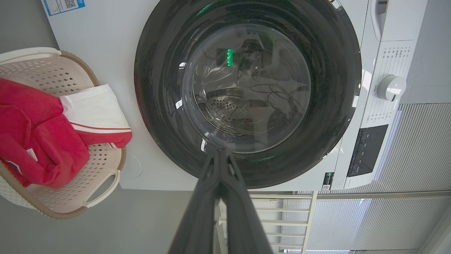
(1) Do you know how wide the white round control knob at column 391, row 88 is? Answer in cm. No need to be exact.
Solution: 5 cm.
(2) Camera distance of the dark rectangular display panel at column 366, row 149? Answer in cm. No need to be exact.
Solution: 39 cm.
